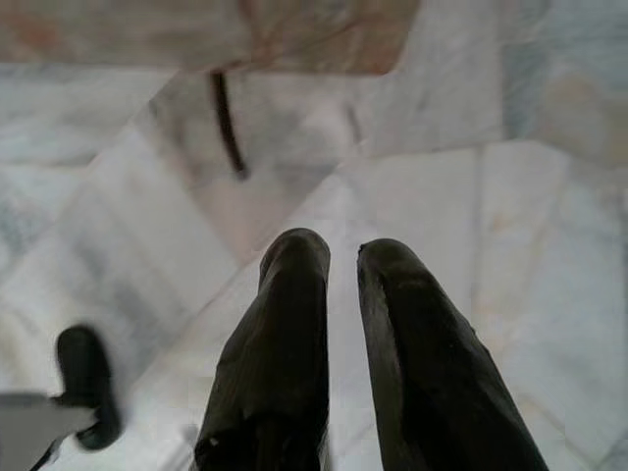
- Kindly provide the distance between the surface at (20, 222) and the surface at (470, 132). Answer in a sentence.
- They're about 747 millimeters apart.
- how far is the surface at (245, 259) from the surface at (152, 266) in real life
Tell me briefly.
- Close to 151 millimeters.
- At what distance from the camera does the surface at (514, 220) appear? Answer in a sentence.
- It's about 649 millimeters away.
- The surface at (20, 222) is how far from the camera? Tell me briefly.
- Roughly 644 millimeters.
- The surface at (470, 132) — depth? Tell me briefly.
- 645 millimeters from the camera.
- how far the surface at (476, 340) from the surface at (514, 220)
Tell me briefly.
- Roughly 659 millimeters.
